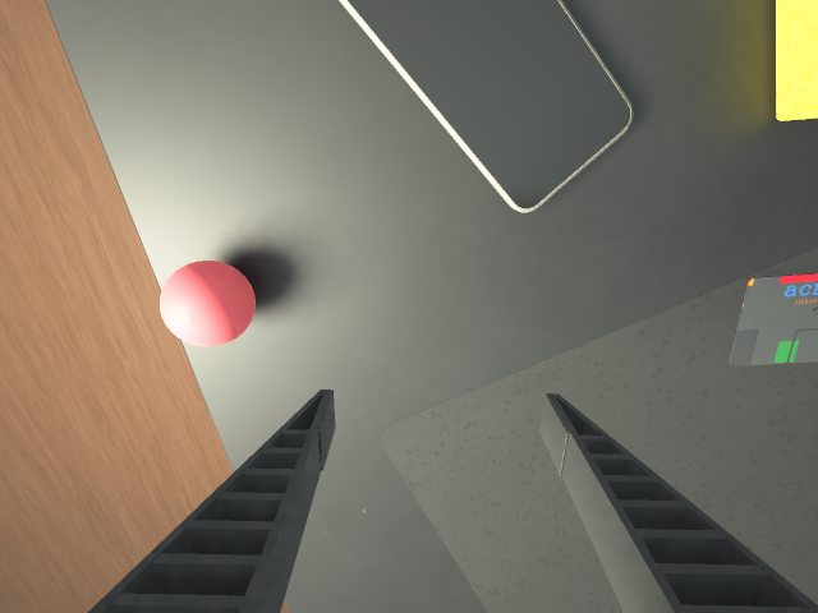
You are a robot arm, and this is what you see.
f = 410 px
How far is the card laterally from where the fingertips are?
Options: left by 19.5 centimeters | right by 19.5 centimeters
right by 19.5 centimeters
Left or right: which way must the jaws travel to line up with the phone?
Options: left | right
right
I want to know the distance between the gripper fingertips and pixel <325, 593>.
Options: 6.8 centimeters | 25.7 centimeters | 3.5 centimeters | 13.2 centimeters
25.7 centimeters
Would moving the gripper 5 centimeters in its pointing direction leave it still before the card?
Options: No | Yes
Yes
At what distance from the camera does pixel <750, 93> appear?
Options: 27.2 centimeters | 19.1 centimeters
19.1 centimeters
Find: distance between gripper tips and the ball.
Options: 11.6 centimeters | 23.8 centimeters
11.6 centimeters
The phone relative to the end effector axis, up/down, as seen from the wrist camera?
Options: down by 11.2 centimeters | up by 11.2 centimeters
up by 11.2 centimeters
